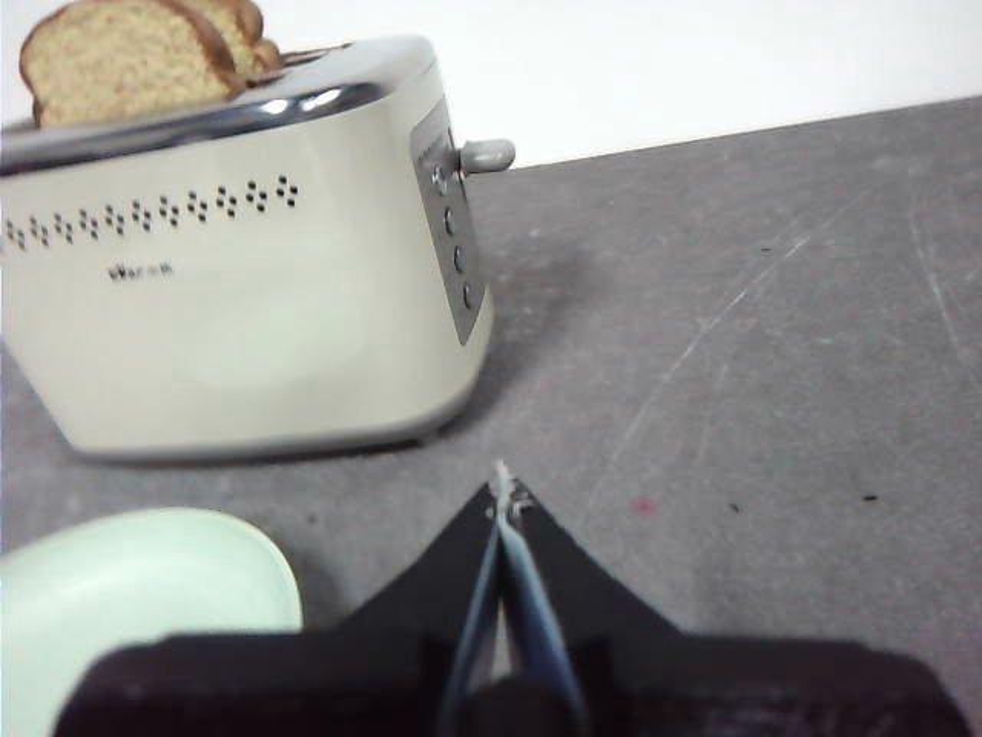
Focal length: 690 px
(1) What distance lies between the toaster at pixel (230, 261) and the tips of the gripper, in inches? Roughly is fine.
Solution: 8 inches.
(2) Report the depth value at the large bread at pixel (120, 62). Give it in inches. Roughly is fine.
Solution: 12 inches.
(3) Lateral offset, tool tip to the large bread at pixel (120, 62), in inches? Roughly is fine.
Solution: Left 7 inches.
(4) In the wrist image, what vertical offset does the large bread at pixel (120, 62) have from the end effector's pointing axis, in inches? Roughly is fine.
Solution: Up 3 inches.
